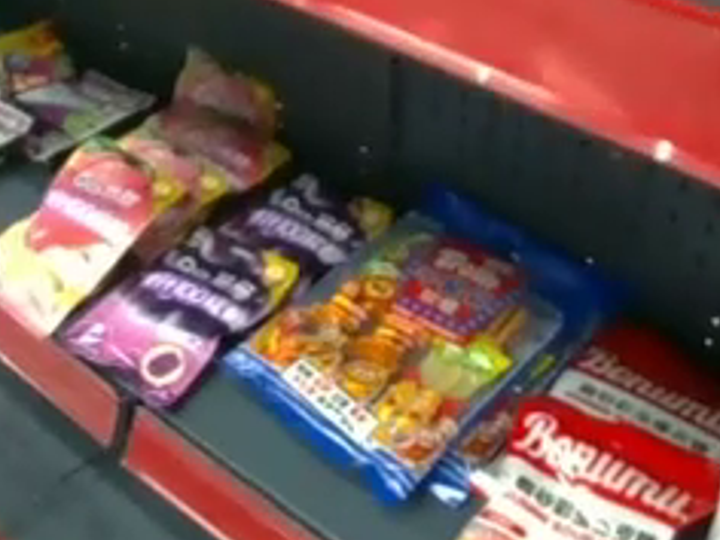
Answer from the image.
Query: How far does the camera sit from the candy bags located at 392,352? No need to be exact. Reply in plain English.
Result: Its depth is about 68 cm.
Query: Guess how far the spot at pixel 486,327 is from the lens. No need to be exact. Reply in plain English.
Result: Somewhere near 70 cm.
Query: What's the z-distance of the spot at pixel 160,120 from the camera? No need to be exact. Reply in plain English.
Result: Estimated at 92 cm.
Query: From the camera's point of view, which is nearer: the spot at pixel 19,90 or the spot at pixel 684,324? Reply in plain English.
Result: The spot at pixel 684,324 is closer.
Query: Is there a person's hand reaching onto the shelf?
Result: No
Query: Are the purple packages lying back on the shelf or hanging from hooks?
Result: Lying on the shelf
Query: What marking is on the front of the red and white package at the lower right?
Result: White cursive-style lettering
